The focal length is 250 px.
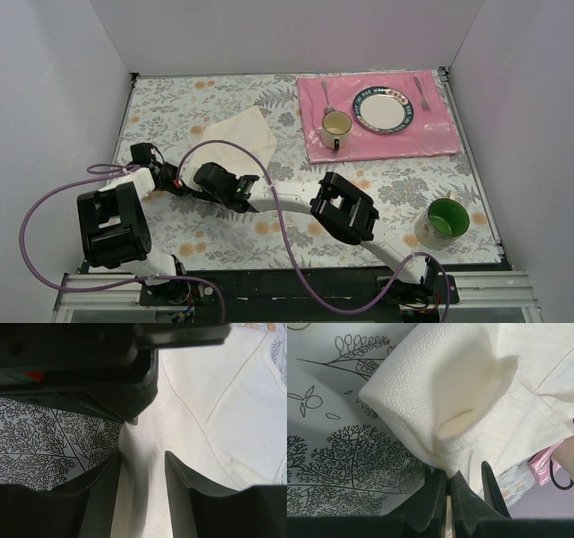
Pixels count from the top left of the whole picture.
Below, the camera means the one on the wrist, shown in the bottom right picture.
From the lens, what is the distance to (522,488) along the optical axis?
677mm

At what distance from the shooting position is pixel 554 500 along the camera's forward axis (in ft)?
2.75

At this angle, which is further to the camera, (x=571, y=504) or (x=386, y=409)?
(x=571, y=504)

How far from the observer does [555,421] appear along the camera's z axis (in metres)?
0.24

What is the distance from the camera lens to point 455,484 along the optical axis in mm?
109

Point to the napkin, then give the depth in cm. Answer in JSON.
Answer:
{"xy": [507, 381], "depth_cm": 14.2}

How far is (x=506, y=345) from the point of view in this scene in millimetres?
130

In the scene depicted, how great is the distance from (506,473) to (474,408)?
26.8 cm

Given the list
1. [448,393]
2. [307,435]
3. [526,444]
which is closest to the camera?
[307,435]

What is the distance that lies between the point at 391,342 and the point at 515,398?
0.386ft

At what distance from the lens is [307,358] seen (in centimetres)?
7.9

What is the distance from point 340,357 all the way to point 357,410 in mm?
26

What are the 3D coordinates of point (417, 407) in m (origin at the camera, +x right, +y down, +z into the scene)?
(-0.005, -0.010, 0.111)

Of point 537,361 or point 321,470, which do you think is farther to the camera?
point 537,361

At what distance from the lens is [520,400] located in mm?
188

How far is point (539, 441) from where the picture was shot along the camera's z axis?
0.26 m

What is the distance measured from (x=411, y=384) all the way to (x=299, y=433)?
4.6 cm

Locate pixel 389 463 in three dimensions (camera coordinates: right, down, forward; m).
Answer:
(-0.024, 0.020, 0.151)
